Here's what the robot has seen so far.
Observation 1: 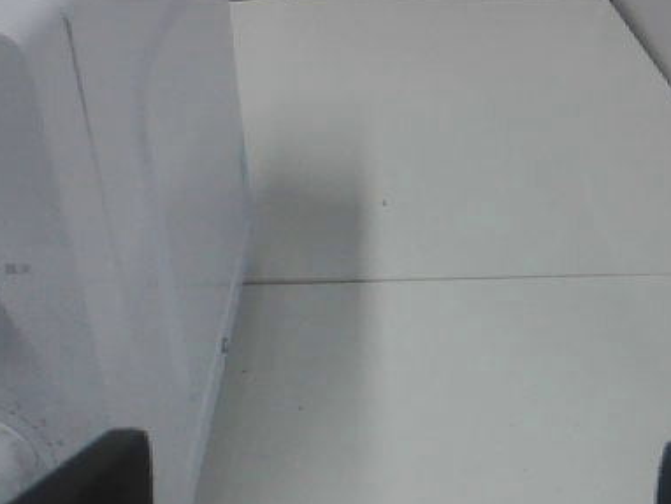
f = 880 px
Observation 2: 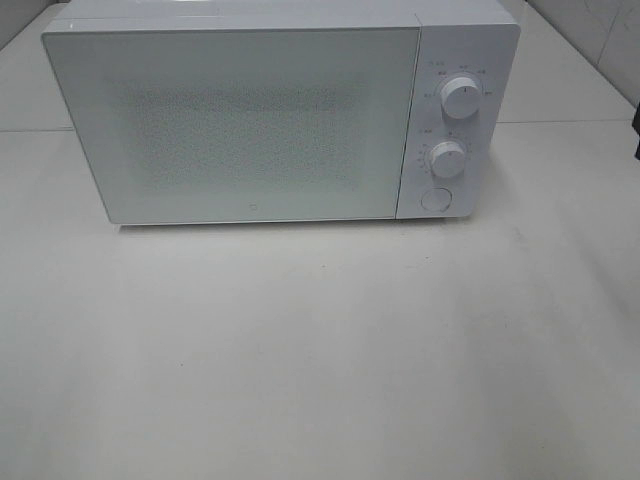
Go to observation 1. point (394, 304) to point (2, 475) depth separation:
26.1 centimeters
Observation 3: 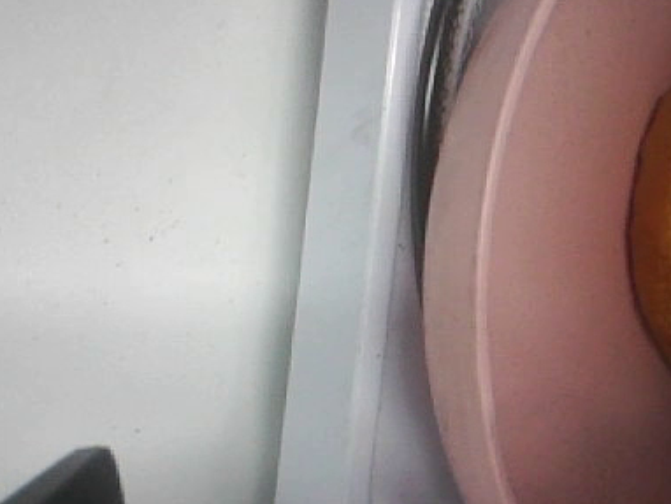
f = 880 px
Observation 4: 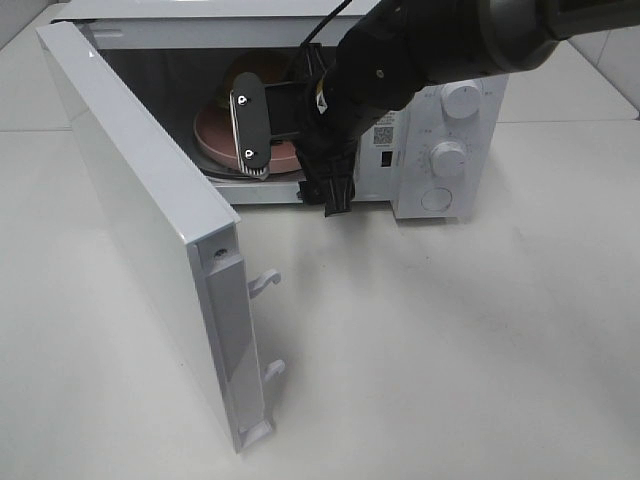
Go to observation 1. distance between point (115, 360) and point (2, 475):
4.7 centimeters
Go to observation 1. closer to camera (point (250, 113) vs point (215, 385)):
Point (215, 385)
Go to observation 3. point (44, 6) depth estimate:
18.6 centimeters
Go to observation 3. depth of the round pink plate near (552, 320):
22.1 centimeters
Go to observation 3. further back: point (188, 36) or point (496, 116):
Point (188, 36)
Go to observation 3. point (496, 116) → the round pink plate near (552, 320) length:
8.1 centimeters
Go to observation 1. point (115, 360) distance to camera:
29.3 centimeters
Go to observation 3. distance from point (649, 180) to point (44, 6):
14.6 centimeters
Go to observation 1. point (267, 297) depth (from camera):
55.5 centimeters
